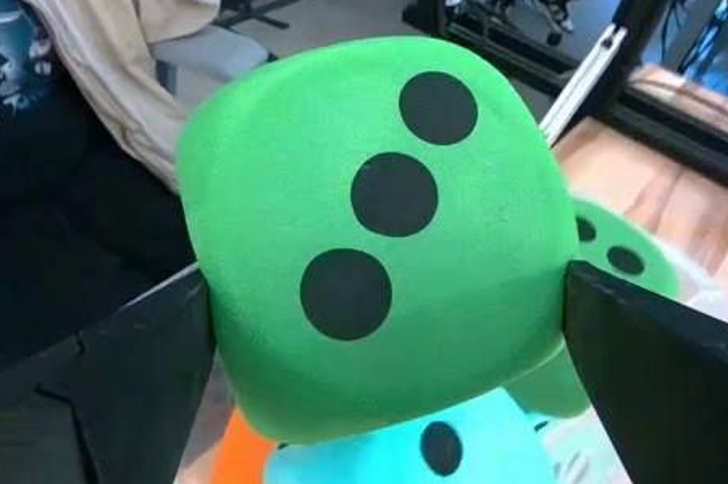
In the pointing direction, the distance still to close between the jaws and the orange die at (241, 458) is 9.6 cm.
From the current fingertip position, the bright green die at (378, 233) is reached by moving 0.5 cm left, 1.5 cm up and 0.3 cm back.
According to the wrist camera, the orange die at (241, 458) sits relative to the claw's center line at 14.6 cm down.
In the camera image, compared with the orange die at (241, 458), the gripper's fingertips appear higher.
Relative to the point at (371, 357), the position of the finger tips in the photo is higher.
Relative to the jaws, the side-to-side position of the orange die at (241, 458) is 6.3 cm left.
